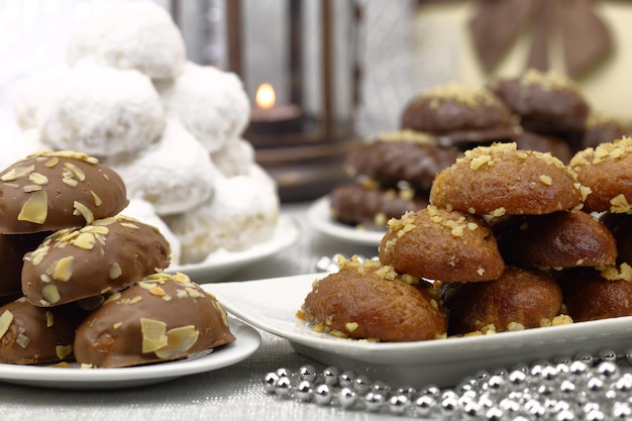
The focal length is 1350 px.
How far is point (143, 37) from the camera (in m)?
0.67
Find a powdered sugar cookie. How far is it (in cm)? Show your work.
Position in the image: (103, 112)
Edge pixels: (41, 117), (162, 106)
Apparent span = √((162 - 41)² + (117 - 106)²) = 121 px
True span ≈ 5.8 cm
Distance from the camera = focal length · true span / apparent span = 1350 · 5.8 / 121 = 64.7 cm
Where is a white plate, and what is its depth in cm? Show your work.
Position in the image: (239, 258)
Edge pixels: (169, 273), (299, 230)
Apparent span = √((299 - 169)² + (273 - 230)²) = 137 px
True span ≈ 6.8 cm
Distance from the camera = focal length · true span / apparent span = 1350 · 6.8 / 137 = 67.0 cm
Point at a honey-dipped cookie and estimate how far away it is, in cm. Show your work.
Position in the image: (152, 324)
Edge pixels: (74, 342), (223, 310)
Apparent span = √((223 - 74)² + (342 - 310)²) = 152 px
True span ≈ 5.8 cm
Distance from the camera = focal length · true span / apparent span = 1350 · 5.8 / 152 = 51.5 cm
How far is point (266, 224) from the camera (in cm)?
70.5
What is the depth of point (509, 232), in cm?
54.9
